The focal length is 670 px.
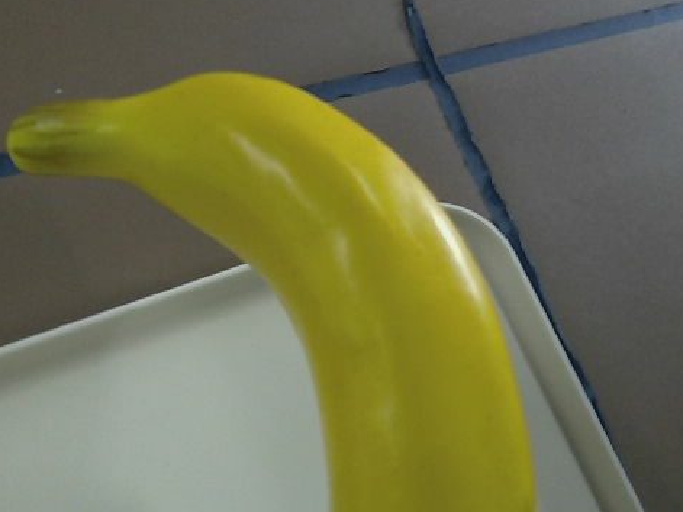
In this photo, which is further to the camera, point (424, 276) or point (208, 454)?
point (208, 454)

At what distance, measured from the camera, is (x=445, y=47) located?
320mm

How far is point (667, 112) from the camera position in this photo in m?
0.341

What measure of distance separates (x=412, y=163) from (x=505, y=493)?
21.9 centimetres

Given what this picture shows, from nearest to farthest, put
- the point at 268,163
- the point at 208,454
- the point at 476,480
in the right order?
1. the point at 476,480
2. the point at 268,163
3. the point at 208,454

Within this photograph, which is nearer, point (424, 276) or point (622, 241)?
point (424, 276)

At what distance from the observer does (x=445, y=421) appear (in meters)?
0.092

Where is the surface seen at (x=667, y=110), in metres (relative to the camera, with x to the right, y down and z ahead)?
(0.167, -0.074, 0.341)

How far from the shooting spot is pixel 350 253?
10.2 centimetres

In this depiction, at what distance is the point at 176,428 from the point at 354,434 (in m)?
0.160

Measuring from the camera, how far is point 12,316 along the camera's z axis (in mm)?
242

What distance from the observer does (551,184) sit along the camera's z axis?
31.1cm

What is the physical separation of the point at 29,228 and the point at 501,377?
0.685ft

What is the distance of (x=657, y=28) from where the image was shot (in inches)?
14.02

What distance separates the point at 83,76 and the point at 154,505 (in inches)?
6.58

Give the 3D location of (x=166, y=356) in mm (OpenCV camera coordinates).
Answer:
(-64, 37, 248)

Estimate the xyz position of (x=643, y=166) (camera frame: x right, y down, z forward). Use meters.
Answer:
(0.148, -0.044, 0.327)

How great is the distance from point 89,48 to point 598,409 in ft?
0.850

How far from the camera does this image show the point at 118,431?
237 mm

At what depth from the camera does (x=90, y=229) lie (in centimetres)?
25.7

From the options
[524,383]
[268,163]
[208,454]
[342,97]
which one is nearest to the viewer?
[268,163]

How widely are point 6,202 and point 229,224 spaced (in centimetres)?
17.3
